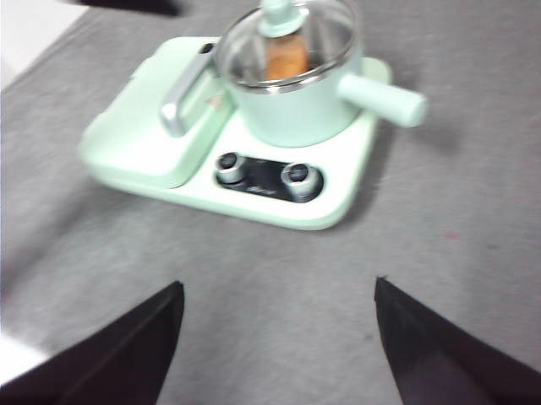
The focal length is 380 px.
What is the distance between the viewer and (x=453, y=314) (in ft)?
1.124

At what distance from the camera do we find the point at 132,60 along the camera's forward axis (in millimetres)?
768

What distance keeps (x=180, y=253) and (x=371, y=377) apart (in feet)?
0.829

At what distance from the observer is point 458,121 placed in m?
0.467

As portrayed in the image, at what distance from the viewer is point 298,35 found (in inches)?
15.32

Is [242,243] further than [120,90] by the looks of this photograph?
No

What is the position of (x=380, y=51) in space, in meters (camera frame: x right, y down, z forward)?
(0.157, -0.228, 0.582)

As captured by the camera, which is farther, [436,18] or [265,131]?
[436,18]

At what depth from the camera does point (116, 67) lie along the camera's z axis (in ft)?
2.513

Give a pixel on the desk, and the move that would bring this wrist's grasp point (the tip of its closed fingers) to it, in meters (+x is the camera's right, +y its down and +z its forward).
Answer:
(473, 254), offset (0.188, 0.022, 0.246)

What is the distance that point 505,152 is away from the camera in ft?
1.394

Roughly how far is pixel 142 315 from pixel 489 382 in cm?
7.8

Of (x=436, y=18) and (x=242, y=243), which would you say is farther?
(x=436, y=18)

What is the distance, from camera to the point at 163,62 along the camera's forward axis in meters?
0.550

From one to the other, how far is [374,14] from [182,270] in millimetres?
519

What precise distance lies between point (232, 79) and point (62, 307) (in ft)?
1.099

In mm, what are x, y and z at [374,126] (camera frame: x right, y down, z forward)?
(110, -85, 433)

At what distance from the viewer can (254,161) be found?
0.440 meters
